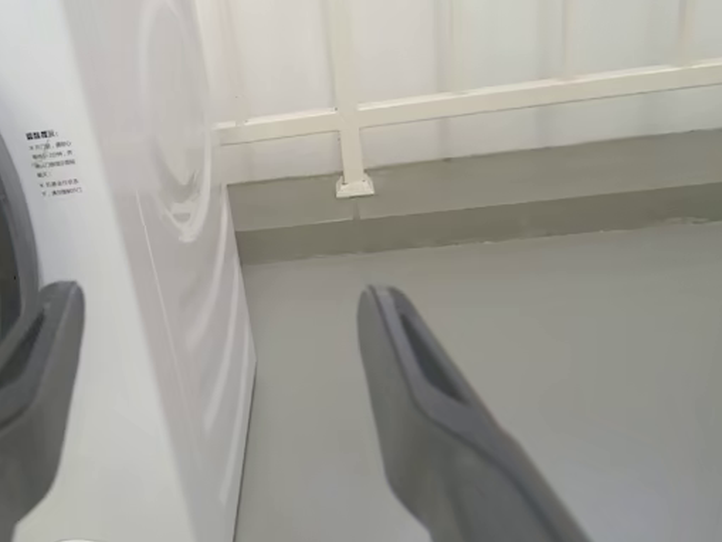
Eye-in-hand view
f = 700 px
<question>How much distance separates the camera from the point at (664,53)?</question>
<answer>142.0 cm</answer>
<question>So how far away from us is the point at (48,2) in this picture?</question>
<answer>38.5 cm</answer>
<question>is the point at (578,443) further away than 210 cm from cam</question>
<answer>no</answer>
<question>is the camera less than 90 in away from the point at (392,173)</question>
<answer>yes</answer>
